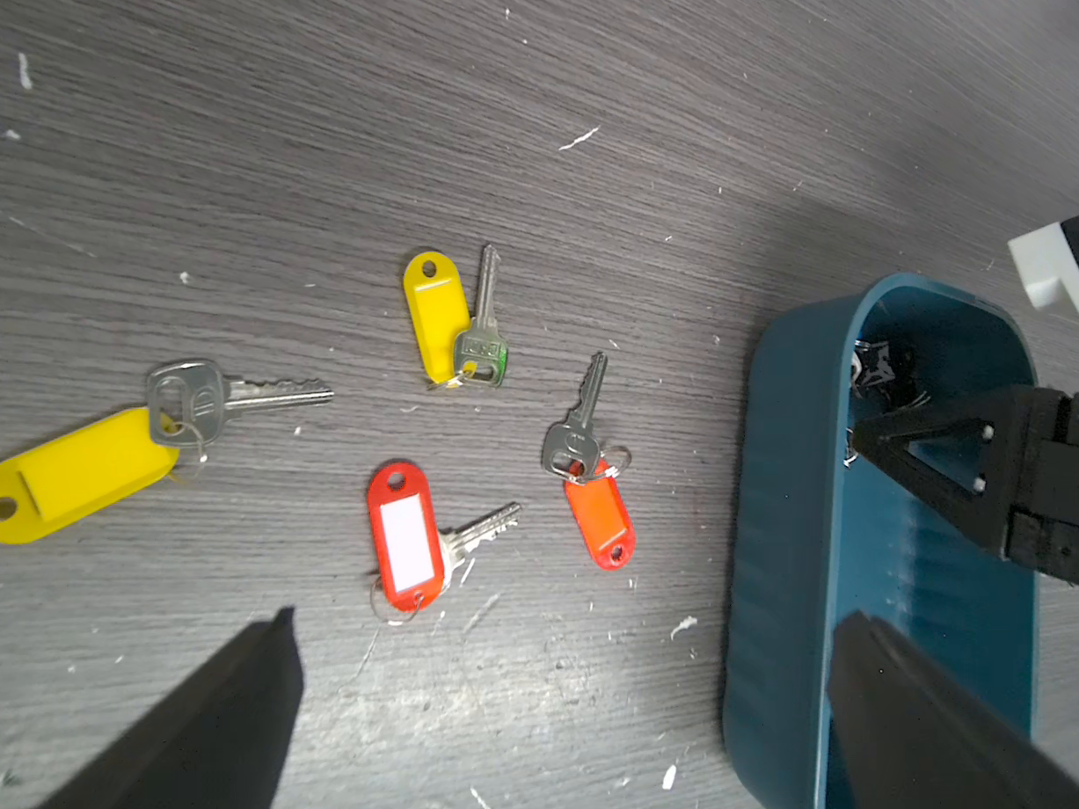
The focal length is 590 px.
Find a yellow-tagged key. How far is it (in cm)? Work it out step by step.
Position in the image: (49, 486)
Edges: (56, 439), (89, 513)
Apparent size = √((89 − 56)² + (513 − 439)²) = 81 px
Real size ≈ 2.2 cm
Depth = focal length × real size / apparent size = 590 × 2.2 / 81 = 16.0 cm
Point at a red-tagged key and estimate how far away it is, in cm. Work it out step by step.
Position in the image: (594, 501)
Edges: (589, 482), (619, 567)
Apparent size = √((619 − 589)² + (567 − 482)²) = 90 px
Real size ≈ 3.9 cm
Depth = focal length × real size / apparent size = 590 × 3.9 / 90 = 25.6 cm
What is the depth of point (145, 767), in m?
0.063
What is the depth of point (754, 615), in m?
0.265
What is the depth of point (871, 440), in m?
0.286
